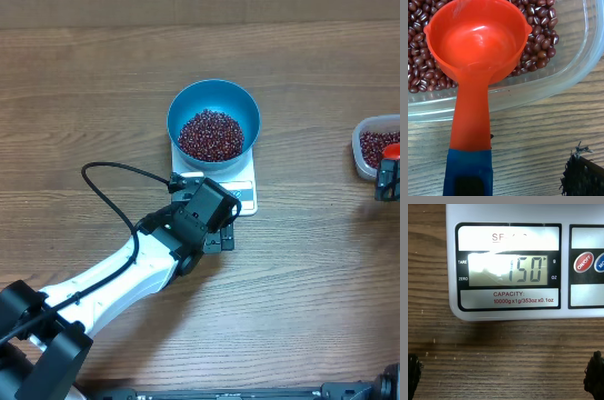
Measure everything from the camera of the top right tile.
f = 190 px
Prompt: So how far away from us is the surface at 533,137 in this picture, in cm? Roughly is fine. Just the number.
Response: 19

Prompt: distance from the orange scoop at 476,47 to the surface at 425,110, in cm? Roughly is fine. Just the number.
Response: 5

Prompt: Report the depth value at the orange scoop at 476,47. Report lengths in cm. Roughly is fine. Just the number.
Response: 12

Prompt: What's the distance between the surface at 443,12 and the surface at 598,126, in cm? Roughly is fine. Just the number.
Response: 17

Prompt: What's the range from the camera to the surface at 443,136, in cm? Roughly is fine. Just the number.
Response: 17

Prompt: Depth check: which is nearer the camera, the surface at 425,110 or the surface at 466,5?
Response: surface at 425,110

Prompt: The surface at 471,114 is how far from the camera, in cm? Roughly is fine. Just the number.
Response: 9

